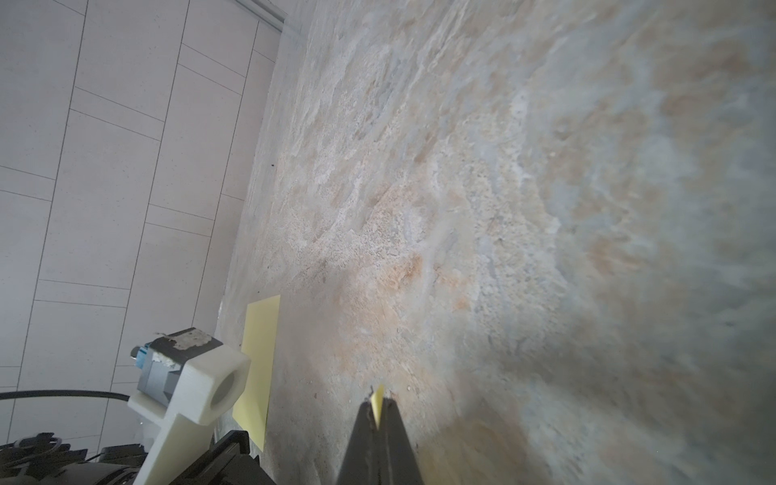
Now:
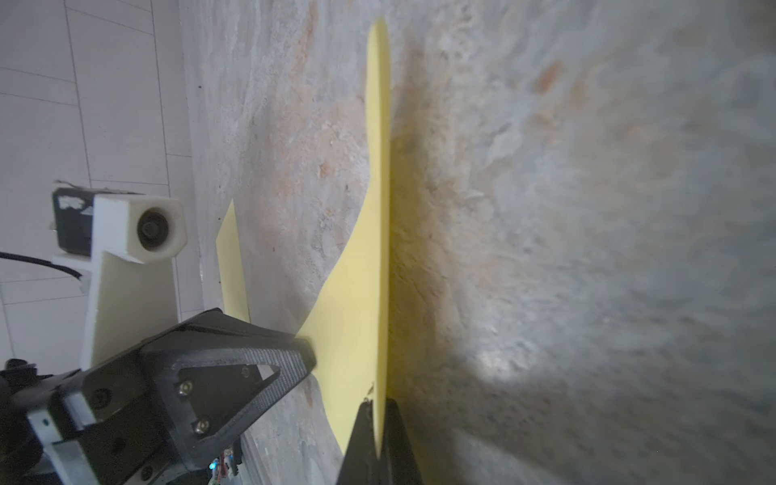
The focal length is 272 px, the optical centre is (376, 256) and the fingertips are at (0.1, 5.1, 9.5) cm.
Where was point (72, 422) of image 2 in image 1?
out of view
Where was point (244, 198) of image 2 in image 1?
[293, 310]
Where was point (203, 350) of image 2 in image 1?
out of view
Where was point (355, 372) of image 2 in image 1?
out of view
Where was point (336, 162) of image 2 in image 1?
[409, 411]
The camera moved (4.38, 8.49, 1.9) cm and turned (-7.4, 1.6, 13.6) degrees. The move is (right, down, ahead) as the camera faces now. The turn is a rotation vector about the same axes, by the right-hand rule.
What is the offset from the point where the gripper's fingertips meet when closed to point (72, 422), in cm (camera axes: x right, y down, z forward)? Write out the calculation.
In image 1: out of view, so can't triangulate
Depth by eye ~ 11.7 cm
Right of the camera ~ -13.2 cm
Down from the camera ~ 6.6 cm
Offset = (right, down, depth) - fingertips = (-13.2, 6.6, 11.7) - (0.1, 5.1, 9.5) = (-13.3, 1.5, 2.2) cm
If I closed now, would that point be between the fingertips? no
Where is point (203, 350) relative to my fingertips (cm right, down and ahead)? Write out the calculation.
In image 1: out of view, so can't triangulate
Depth by eye ~ 13.6 cm
Right of the camera ~ -8.6 cm
Down from the camera ~ 4.3 cm
Offset = (right, down, depth) - fingertips = (-8.6, 4.3, 13.6) - (0.1, 5.1, 9.5) = (-8.7, -0.8, 4.1) cm
If I closed now, would that point be between the fingertips? no
